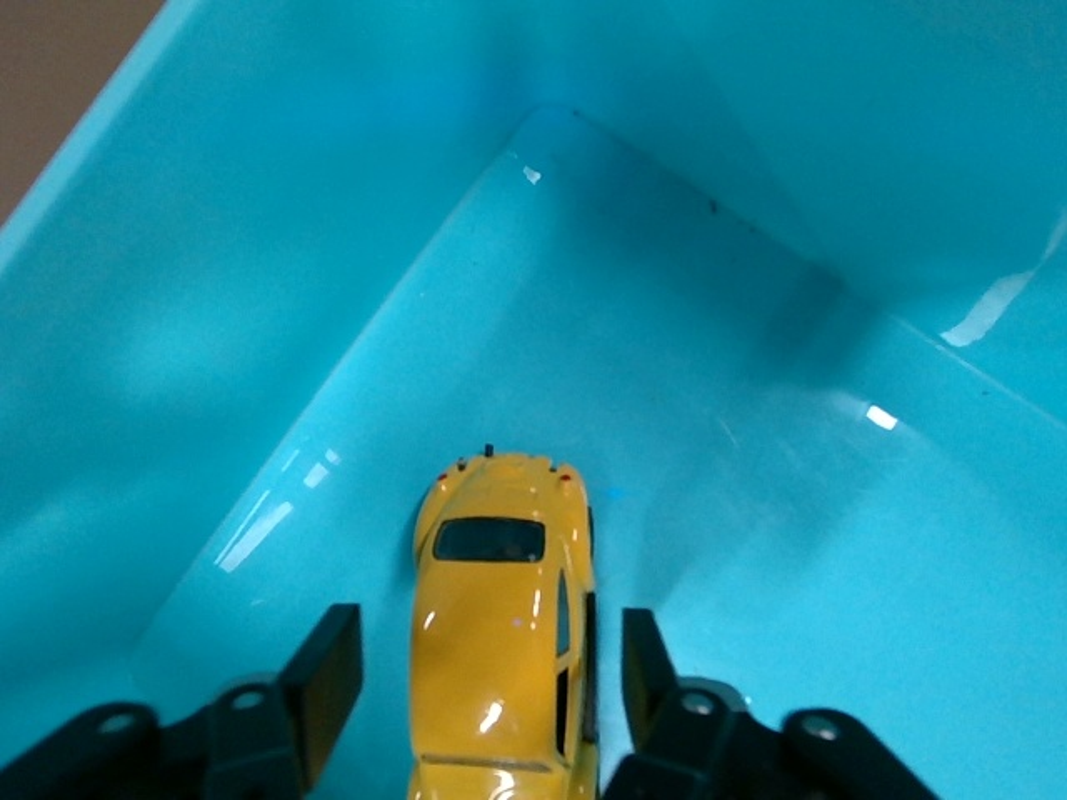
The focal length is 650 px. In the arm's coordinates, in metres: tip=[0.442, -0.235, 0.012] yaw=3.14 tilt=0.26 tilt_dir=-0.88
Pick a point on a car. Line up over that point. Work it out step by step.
Car: pixel (500, 634)
Going straight down, the gripper lands at: (494, 637)
Gap right in the image ≈ 0.006 m
Gap up in the image ≈ 0.006 m
Image right, in the arm's axes = (cos(yaw), sin(yaw)) = (cos(3.14), sin(3.14)) = (-1.000, 0.002)
Image up, in the arm's axes = (-sin(yaw), cos(yaw)) = (-0.002, -1.000)
Move = gap right · image right + gap up · image up = 0.006 · (-1.000, 0.002) + 0.006 · (-0.002, -1.000) = (-0.006, -0.006) m
New position = tip + move = (0.442, -0.235) + (-0.006, -0.006) = (0.436, -0.241) m
Distance to move = √((-0.006)² + (-0.006)²) = 0.008 m
Lined up before moving (within 0.02 m)? 0.008 < 0.02, so yes
